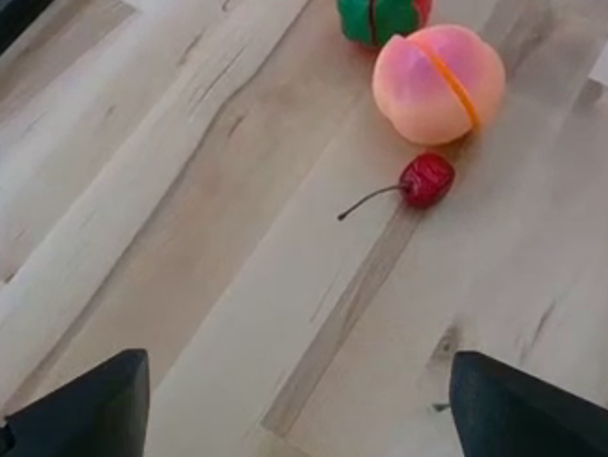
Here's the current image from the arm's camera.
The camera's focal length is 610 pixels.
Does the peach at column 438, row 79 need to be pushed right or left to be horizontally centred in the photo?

left

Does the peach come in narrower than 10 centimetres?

Yep.

